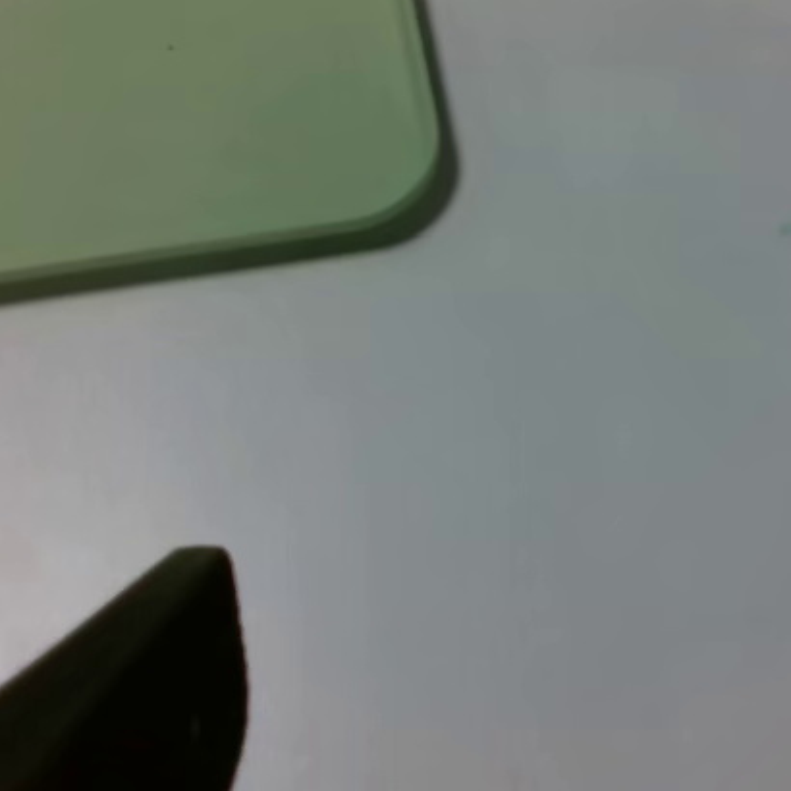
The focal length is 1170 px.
Operator: Report the green tray @ (x=168, y=58)'s offset above or below the gripper's aim line in the tool frame. (Unit: centimetres) Digits only. Positive means down.
Robot: -1.7
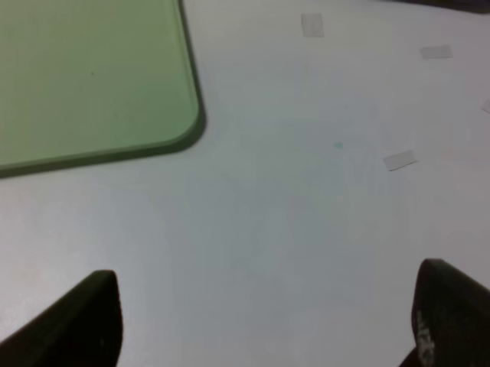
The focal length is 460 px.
Operator: Report the tray @ (x=85, y=76)'s offset above or below the gripper's aim line in the tool frame. (Unit: centimetres) Digits only. Positive means down.
Robot: -1.7
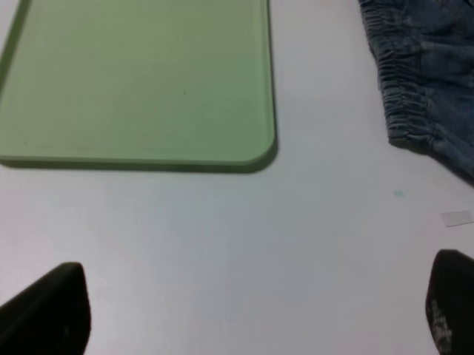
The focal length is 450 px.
Operator: Report the pale green tray @ (x=141, y=82)'s offset above or below the gripper's aim line in the tool frame. (Unit: centimetres) Digits only. Count down as positive.
Robot: -0.4
